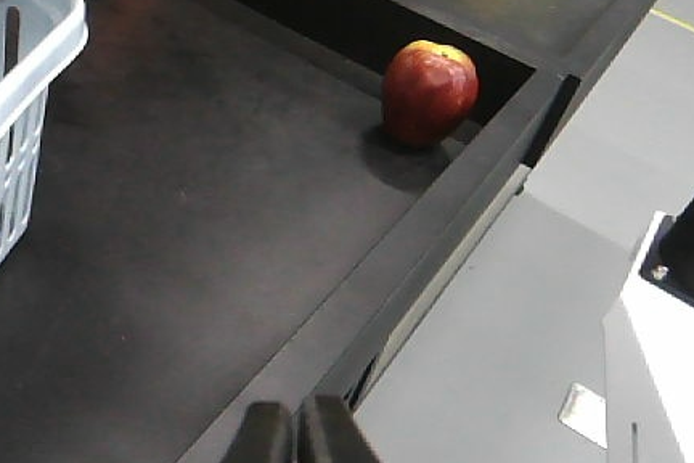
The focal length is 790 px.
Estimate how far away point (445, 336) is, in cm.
166.1
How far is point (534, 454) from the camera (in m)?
1.487
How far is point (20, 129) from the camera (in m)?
0.391
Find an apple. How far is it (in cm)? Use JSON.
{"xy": [431, 82], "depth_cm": 63.3}
